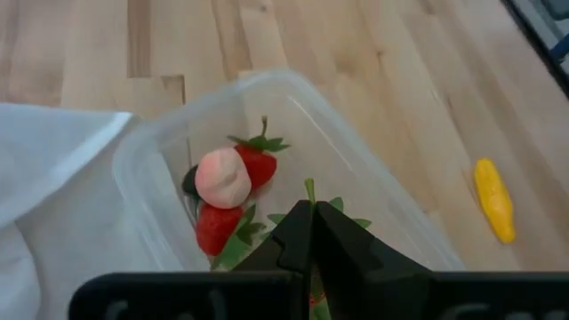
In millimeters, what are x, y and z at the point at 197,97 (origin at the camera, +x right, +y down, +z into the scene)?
(-72, -53, 232)

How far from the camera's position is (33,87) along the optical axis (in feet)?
0.715

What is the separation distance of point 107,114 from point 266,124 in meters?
0.111

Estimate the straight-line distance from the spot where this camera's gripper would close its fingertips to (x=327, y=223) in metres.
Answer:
0.026

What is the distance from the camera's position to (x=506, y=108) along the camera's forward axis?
27.0 centimetres

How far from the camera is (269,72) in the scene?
251 mm

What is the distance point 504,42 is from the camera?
309 mm

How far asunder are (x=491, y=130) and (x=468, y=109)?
2.6 centimetres

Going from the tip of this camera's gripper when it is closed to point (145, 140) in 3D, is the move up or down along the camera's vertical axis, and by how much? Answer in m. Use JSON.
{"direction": "up", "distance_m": 0.035}

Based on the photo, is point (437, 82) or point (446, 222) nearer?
point (446, 222)

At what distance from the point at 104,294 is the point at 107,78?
0.244 meters

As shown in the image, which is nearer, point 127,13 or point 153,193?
point 153,193

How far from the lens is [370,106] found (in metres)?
0.250

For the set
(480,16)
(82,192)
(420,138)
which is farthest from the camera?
(480,16)

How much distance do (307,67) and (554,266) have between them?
24.8cm

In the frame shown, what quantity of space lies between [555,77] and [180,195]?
0.382 metres

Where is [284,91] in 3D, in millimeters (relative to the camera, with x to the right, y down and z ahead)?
(-2, -61, 245)

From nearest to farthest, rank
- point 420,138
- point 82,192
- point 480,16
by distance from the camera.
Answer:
point 82,192 < point 420,138 < point 480,16

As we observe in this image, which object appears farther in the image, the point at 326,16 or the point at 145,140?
the point at 326,16

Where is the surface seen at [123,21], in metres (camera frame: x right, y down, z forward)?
(-0.146, -0.126, 0.254)

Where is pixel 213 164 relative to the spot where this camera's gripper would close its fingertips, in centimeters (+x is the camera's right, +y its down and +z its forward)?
(-5.0, -1.8, 4.7)

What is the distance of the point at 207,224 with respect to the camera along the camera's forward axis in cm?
16.5

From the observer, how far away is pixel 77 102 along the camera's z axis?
0.217 m

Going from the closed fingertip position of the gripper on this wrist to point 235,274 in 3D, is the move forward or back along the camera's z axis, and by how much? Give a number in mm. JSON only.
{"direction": "back", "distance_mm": 74}

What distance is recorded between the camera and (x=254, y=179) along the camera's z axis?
182mm

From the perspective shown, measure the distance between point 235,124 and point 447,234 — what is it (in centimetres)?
18.1

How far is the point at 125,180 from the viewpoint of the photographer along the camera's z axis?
0.639 feet
